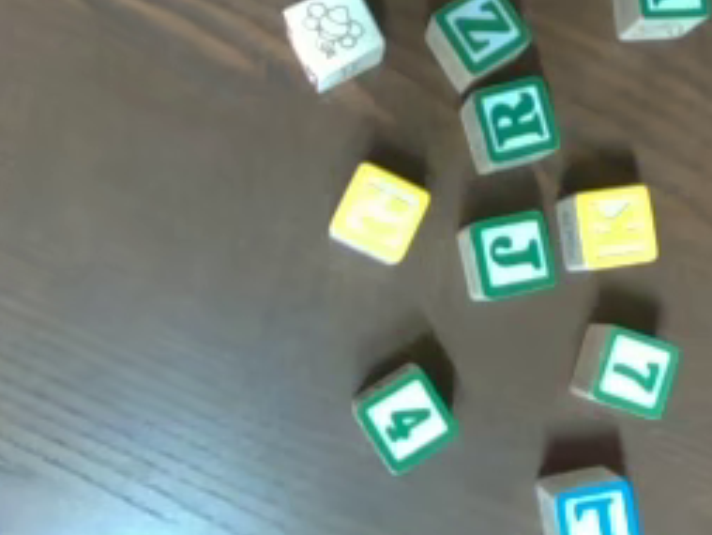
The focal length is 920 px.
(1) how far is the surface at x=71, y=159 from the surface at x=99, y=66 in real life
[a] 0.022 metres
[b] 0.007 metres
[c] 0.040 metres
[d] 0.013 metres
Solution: c
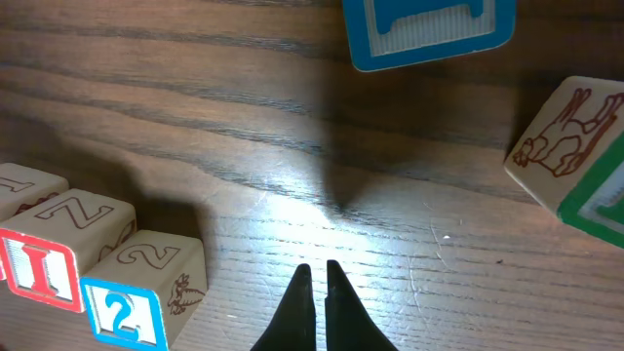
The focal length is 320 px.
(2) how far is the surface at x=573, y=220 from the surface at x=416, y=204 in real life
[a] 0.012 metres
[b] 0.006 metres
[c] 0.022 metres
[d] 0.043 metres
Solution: d
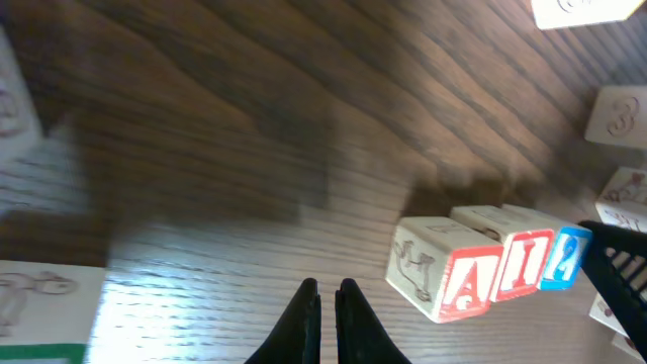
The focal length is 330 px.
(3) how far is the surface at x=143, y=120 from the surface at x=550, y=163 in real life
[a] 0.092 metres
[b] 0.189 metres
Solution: b
